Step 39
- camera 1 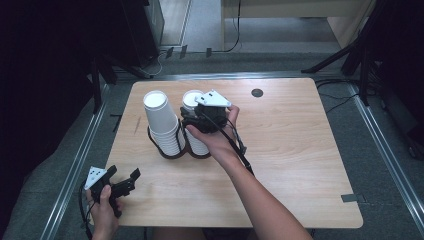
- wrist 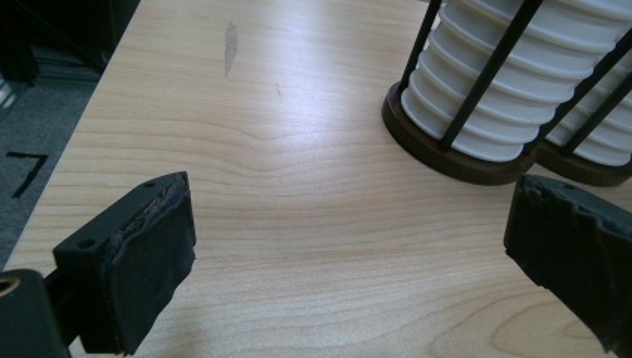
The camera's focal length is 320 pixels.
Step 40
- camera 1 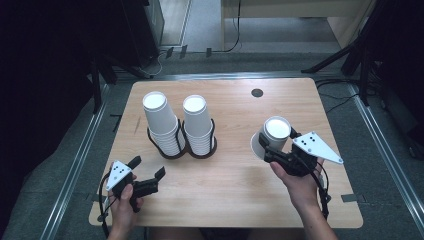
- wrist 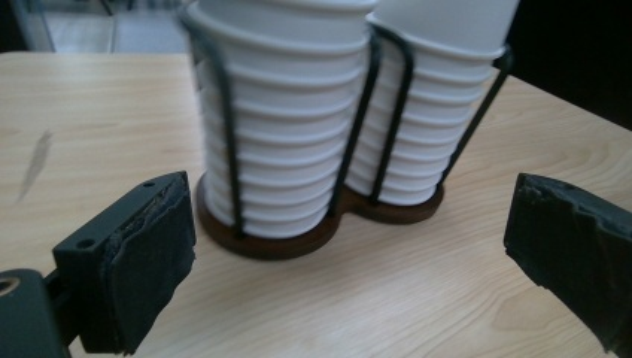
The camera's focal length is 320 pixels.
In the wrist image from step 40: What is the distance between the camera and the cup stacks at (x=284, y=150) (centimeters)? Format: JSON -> {"result_cm": 16.6}
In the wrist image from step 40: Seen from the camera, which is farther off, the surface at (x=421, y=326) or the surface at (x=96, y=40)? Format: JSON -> {"result": "surface at (x=96, y=40)"}
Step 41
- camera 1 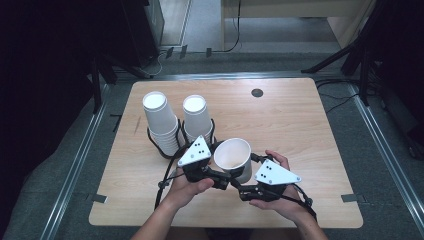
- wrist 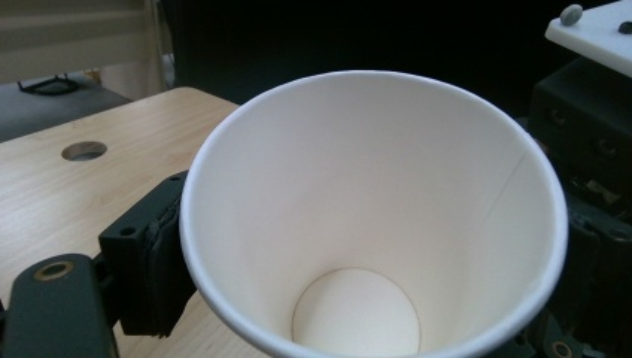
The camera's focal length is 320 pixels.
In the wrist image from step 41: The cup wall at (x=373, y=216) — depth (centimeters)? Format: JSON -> {"result_cm": 12.3}
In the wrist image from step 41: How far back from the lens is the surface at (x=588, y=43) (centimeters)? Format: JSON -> {"result_cm": 10.3}
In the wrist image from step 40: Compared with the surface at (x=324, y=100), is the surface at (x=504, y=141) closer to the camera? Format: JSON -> {"result": false}
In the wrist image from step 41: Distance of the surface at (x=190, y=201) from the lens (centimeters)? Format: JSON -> {"result_cm": 7.0}
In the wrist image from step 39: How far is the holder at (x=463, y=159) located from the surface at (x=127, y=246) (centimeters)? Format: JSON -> {"result_cm": 17.9}
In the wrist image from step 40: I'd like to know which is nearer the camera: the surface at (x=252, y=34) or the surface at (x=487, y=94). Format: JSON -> {"result": "surface at (x=252, y=34)"}
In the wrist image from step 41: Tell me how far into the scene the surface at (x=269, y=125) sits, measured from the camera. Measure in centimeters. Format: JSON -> {"result_cm": 9.2}
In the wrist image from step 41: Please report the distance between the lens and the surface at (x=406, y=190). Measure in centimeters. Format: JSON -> {"result_cm": 10.7}
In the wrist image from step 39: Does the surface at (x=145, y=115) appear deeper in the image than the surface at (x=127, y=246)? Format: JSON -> {"result": true}
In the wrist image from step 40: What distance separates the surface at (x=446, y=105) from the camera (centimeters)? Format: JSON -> {"result_cm": 20.0}
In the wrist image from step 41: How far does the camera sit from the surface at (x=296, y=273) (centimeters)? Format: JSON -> {"result_cm": 12.5}
